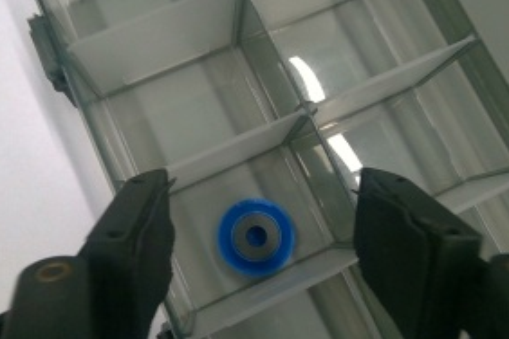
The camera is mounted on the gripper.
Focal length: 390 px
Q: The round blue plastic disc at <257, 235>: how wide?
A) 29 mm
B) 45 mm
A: A
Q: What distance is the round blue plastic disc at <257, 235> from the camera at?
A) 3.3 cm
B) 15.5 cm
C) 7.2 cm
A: B
